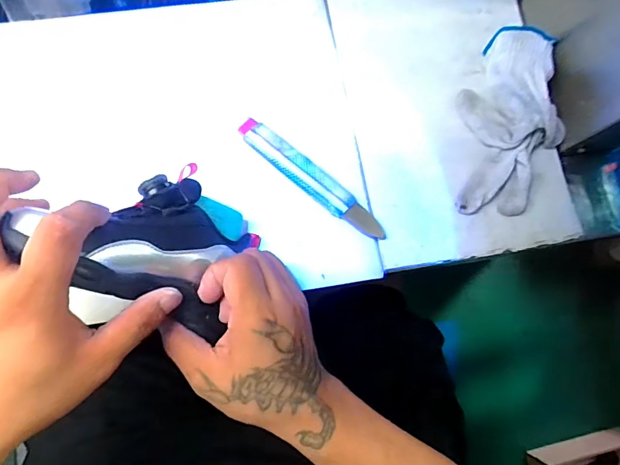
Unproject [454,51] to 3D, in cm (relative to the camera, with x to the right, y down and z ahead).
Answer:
(14.8, -18.5, 43.6)

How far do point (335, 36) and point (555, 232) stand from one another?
0.29 m

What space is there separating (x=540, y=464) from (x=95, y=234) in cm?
120.1

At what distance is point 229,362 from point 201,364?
0.02m

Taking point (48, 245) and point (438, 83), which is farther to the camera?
point (438, 83)

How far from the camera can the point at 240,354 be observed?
0.934 ft

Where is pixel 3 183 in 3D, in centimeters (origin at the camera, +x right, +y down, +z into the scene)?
(-17.7, -2.8, 24.7)

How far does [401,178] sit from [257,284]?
0.19 meters

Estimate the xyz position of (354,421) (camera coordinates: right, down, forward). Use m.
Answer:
(0.032, 0.136, 0.309)

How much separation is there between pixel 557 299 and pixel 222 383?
1272 millimetres

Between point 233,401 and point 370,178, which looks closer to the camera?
point 233,401

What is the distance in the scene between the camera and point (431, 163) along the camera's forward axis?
411 mm

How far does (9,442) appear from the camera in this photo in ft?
0.77

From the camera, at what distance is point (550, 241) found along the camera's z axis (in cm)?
40.5

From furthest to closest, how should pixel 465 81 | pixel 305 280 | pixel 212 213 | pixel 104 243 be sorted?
pixel 465 81
pixel 305 280
pixel 212 213
pixel 104 243

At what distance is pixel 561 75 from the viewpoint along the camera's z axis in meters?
0.41

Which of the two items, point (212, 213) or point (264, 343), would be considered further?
point (212, 213)

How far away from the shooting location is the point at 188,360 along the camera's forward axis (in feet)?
0.98

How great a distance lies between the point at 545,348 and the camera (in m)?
1.31

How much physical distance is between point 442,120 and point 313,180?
14.4 centimetres

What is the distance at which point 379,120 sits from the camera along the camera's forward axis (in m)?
0.42

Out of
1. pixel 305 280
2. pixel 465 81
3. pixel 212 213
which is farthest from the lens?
pixel 465 81

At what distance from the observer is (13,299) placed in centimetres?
22.5
